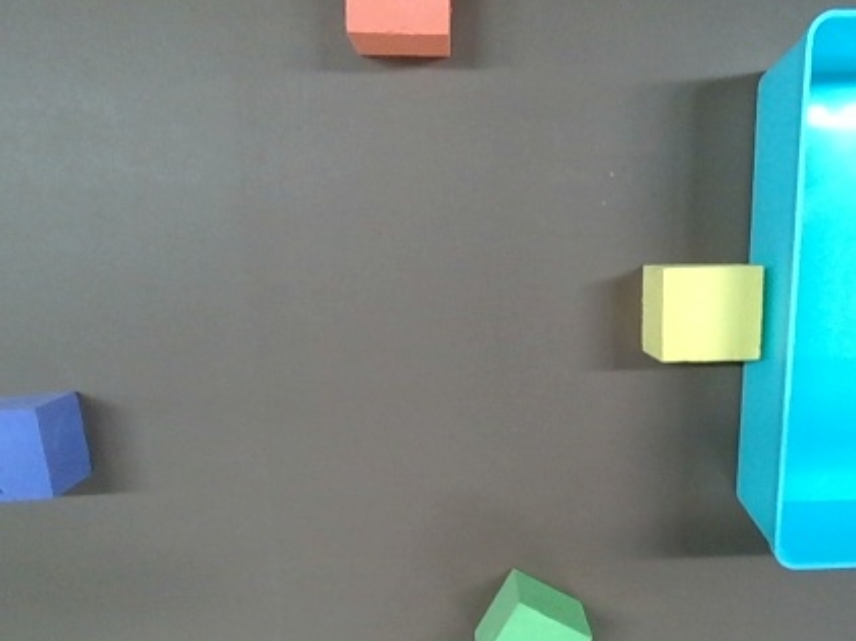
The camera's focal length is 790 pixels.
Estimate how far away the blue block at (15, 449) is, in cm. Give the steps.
Real span ≈ 6.5 cm
Edges: (9, 399), (22, 500)
Span in the image = sqrt((22 - 9)^2 + (500 - 399)^2) = 102 px
Distance = focal length * real span / span in the image = 790 * 6.5 / 102 = 50.3 cm
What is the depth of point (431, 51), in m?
0.49
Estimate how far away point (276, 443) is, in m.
0.56
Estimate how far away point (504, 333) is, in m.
0.55
